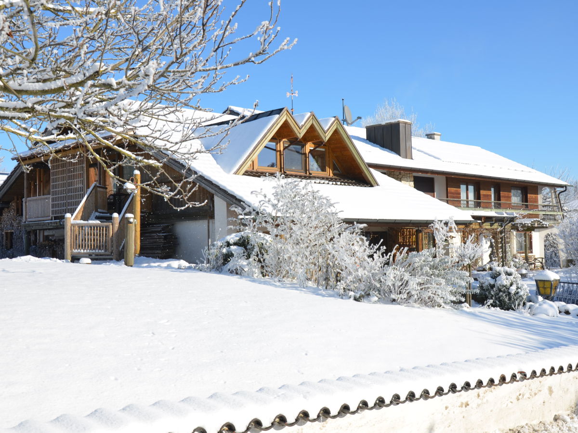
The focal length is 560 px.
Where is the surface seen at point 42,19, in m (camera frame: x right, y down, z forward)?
(-3.01, -2.40, 6.79)

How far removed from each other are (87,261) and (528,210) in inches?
1108

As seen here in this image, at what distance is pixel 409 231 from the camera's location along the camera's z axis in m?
21.6

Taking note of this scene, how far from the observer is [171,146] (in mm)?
6688

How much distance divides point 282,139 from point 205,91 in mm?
12188

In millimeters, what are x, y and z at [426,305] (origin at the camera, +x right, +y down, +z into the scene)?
(2492, 1619, 10109)

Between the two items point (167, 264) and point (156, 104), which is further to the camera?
point (167, 264)

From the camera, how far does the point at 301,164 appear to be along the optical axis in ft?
65.3

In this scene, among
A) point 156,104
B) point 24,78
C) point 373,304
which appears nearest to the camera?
point 24,78

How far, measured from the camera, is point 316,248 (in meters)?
11.6

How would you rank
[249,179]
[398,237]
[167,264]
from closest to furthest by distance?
[167,264], [249,179], [398,237]

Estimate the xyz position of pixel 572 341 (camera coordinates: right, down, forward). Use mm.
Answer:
(4180, 1847, 8211)

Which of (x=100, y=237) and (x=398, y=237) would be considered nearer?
(x=100, y=237)

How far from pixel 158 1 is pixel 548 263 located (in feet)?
111

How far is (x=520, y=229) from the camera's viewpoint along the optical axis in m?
30.9

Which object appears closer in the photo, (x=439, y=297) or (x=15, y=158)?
(x=439, y=297)

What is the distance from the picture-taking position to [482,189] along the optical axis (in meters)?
32.7

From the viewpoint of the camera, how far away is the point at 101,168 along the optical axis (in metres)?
20.3

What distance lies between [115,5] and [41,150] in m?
3.08

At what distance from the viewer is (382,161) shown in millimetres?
25453

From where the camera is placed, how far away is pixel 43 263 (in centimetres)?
1287

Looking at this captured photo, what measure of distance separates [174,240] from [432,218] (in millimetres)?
8709

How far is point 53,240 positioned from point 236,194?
9.82 meters
